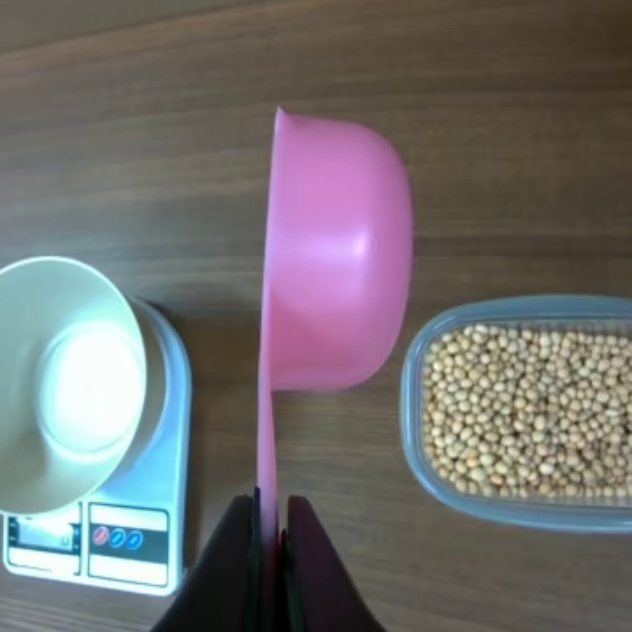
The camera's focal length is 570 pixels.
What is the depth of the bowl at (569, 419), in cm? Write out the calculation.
Real size ≈ 12.2 cm
Edges: (569, 295), (569, 531)
Size in pixels = 531 - 295 = 236 px
Depth = focal length * real size / size in pixels = 570 * 12.2 / 236 = 29.5 cm
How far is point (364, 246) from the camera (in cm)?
9.8
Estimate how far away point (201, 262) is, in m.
0.460
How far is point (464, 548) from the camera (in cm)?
36.4
